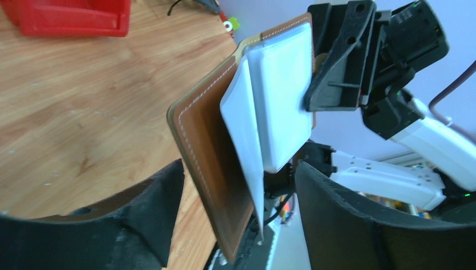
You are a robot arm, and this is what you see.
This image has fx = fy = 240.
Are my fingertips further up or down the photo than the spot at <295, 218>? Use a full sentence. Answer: The fingertips are further up in the photo.
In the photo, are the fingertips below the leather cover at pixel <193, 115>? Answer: Yes.
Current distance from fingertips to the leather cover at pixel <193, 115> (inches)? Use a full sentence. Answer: The gap between the jaw tips and the leather cover at pixel <193, 115> is about 2.4 inches.
